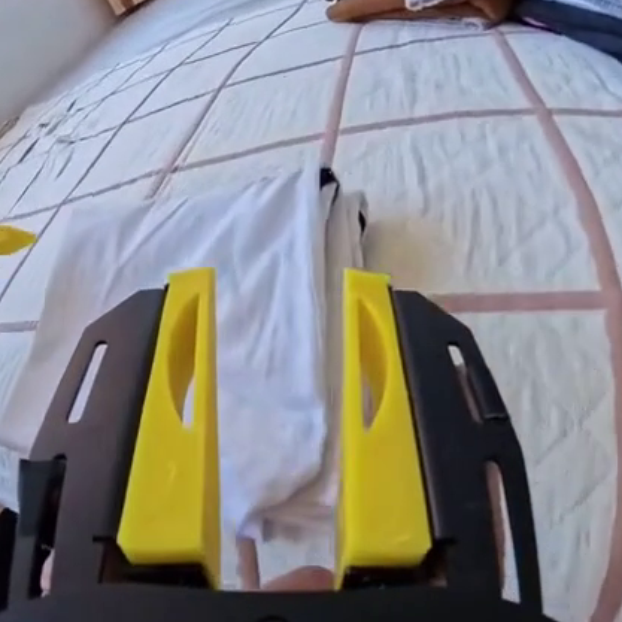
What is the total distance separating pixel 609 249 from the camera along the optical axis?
0.21 m

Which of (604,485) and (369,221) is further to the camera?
(369,221)

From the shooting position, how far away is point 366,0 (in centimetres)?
52.2

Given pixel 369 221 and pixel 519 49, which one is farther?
pixel 519 49

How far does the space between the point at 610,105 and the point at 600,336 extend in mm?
248

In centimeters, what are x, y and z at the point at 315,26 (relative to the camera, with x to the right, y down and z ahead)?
(1.5, -47.9, 61.9)

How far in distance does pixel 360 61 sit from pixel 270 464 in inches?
18.63

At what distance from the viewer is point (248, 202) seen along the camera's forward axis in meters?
0.28

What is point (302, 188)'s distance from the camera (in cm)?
26.1

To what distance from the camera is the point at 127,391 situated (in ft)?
0.26

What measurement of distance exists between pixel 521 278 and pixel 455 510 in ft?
0.64

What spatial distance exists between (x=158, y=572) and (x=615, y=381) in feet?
0.70

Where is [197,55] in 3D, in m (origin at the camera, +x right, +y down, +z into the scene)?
(-0.214, -0.503, 0.722)

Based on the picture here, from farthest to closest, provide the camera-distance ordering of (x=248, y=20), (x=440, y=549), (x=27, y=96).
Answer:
1. (x=27, y=96)
2. (x=248, y=20)
3. (x=440, y=549)

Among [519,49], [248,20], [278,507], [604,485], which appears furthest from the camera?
[248,20]

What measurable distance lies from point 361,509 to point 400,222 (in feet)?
0.78

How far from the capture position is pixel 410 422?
0.08 m

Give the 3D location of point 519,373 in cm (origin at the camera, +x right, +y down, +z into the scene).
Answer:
(10.6, 3.1, 19.8)

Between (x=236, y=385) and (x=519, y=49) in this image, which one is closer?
(x=236, y=385)

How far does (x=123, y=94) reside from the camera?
733 millimetres

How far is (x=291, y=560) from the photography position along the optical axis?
0.653 feet

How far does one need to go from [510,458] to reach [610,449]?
140 mm

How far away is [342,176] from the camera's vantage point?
0.33m
